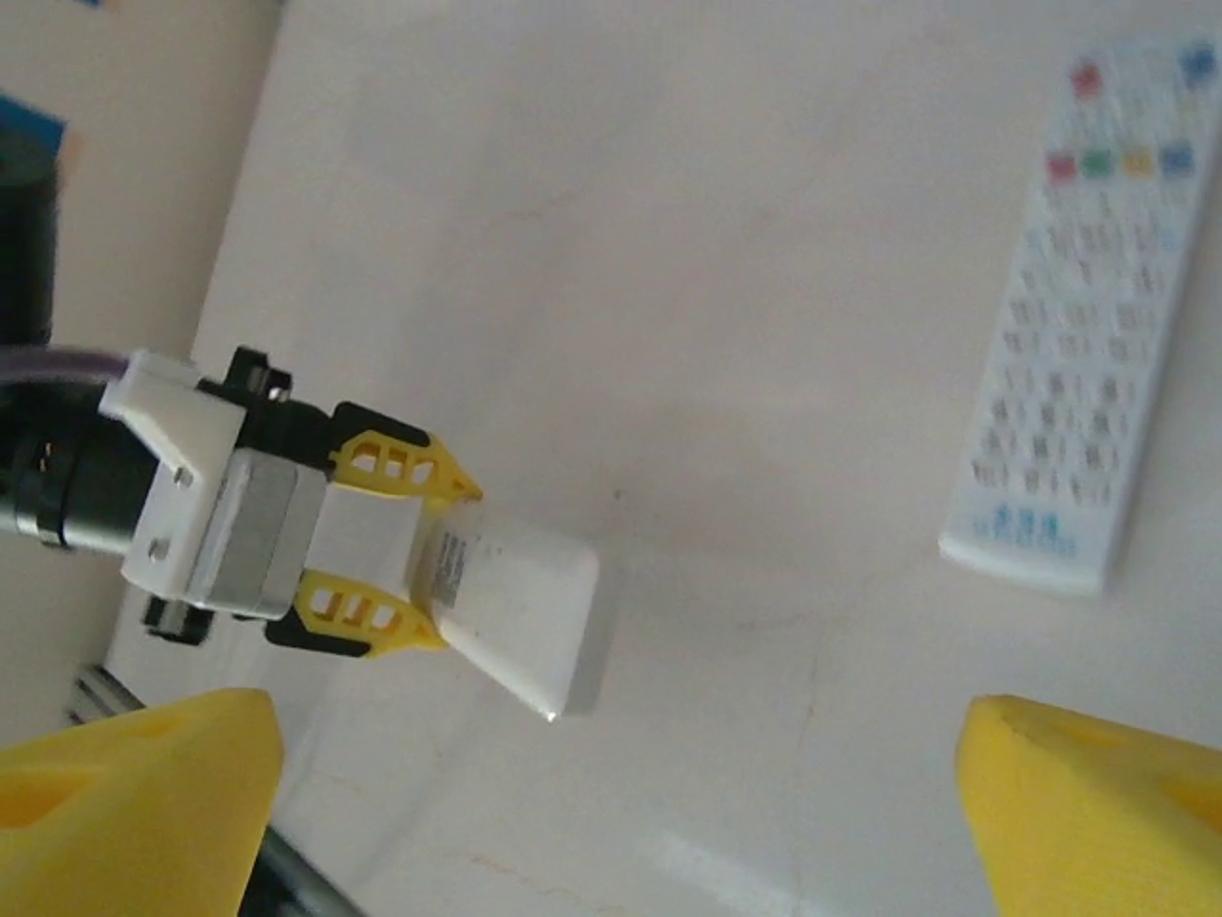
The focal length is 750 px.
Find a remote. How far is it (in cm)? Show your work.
Pixel: (1121, 180)
Edges: (1020, 581), (1157, 38)
Apparent size = sqrt((1157 - 1020)^2 + (581 - 38)^2) = 560 px
Real size: about 18.8 cm
Distance = focal length * real size / apparent size = 750 * 18.8 / 560 = 25.2 cm
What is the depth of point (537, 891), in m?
0.34
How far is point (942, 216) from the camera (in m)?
0.29
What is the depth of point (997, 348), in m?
0.25
